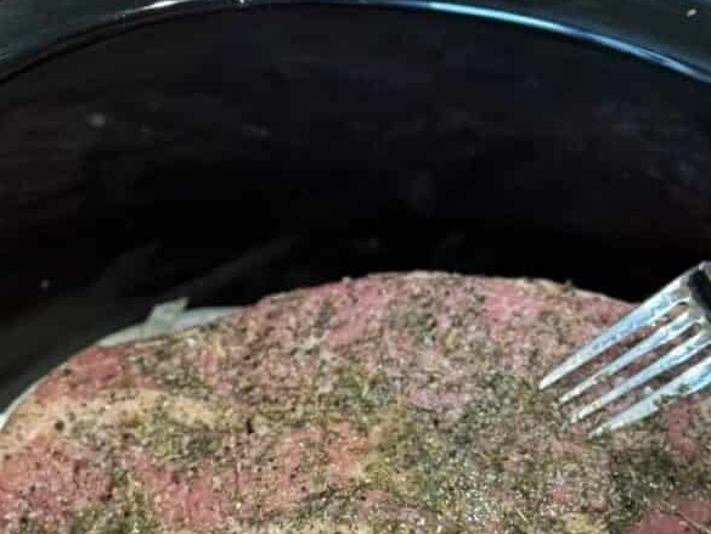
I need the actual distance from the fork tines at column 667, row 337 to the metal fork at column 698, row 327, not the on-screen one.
0.8 cm
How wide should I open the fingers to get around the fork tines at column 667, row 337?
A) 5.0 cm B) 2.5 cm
B
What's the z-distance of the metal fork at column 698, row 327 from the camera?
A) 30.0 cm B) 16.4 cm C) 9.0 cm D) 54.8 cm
D
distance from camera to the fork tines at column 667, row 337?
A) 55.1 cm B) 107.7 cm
A
